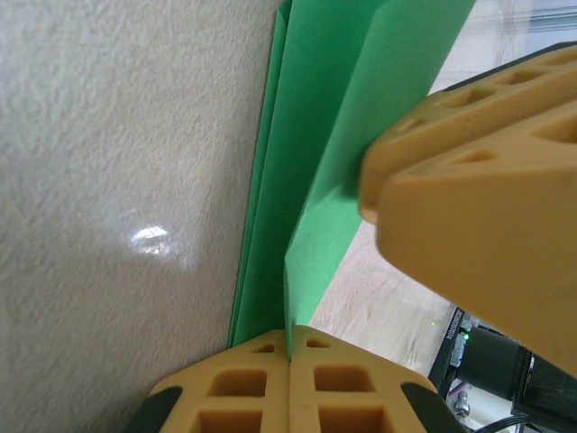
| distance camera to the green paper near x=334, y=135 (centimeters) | 7.1 |
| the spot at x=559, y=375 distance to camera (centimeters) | 32.6 |
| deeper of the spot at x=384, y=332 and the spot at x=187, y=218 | spot at x=384, y=332 |
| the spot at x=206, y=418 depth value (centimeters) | 6.0 |
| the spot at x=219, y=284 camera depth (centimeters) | 7.5 |
